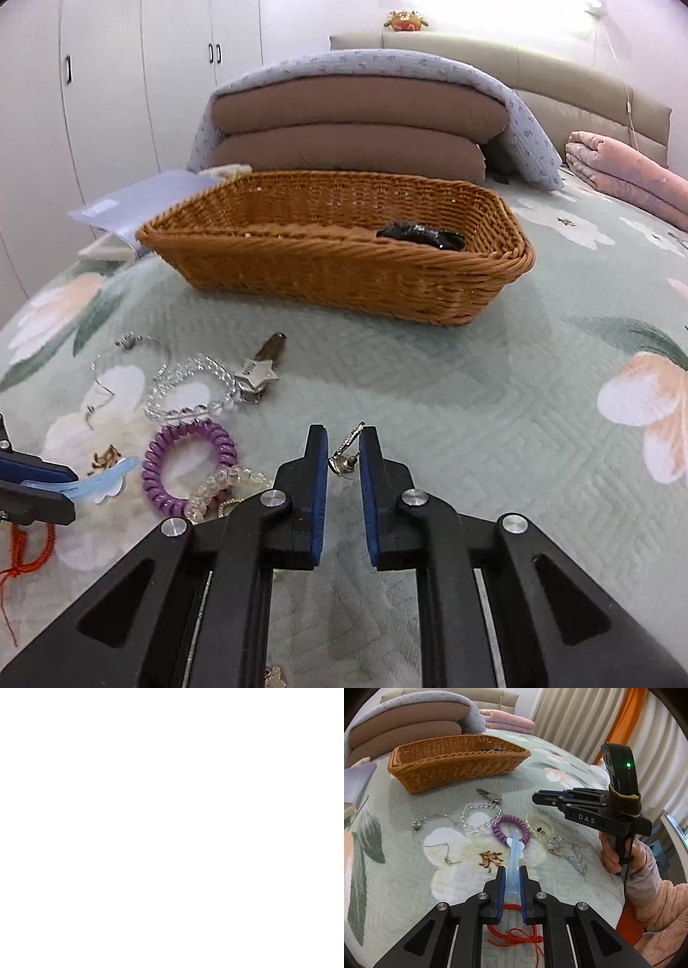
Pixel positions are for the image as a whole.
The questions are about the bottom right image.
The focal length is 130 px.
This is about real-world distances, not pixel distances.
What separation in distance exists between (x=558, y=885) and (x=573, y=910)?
7.9cm

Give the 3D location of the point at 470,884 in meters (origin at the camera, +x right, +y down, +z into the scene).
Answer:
(-0.042, 0.048, 0.119)

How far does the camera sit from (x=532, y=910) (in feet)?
0.23

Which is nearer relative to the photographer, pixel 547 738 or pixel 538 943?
pixel 538 943

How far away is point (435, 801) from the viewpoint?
0.17m

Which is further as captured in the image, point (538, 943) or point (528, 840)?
point (528, 840)

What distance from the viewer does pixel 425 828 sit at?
14.2 centimetres

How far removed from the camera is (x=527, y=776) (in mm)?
311

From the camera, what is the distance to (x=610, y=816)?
0.371ft

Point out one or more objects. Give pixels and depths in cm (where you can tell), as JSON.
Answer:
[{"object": "clear coil tie", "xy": [539, 824]}, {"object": "silver wire bangle", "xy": [430, 830]}, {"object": "red cord", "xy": [516, 936]}, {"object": "purple coil hair tie", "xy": [512, 828]}, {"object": "pale blue hair clip", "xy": [514, 858], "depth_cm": 13.6}, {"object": "star clip", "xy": [492, 795], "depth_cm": 20.7}]

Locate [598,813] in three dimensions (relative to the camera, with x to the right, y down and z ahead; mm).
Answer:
(90, -23, 119)

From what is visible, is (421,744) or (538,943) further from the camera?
(421,744)

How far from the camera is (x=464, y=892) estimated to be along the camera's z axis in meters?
0.11

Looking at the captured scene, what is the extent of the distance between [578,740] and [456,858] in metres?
2.03

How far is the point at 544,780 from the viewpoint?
1.062ft

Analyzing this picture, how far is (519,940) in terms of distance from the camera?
9.3 cm

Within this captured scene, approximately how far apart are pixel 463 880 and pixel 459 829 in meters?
0.07

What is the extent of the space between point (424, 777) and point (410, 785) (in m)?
0.03
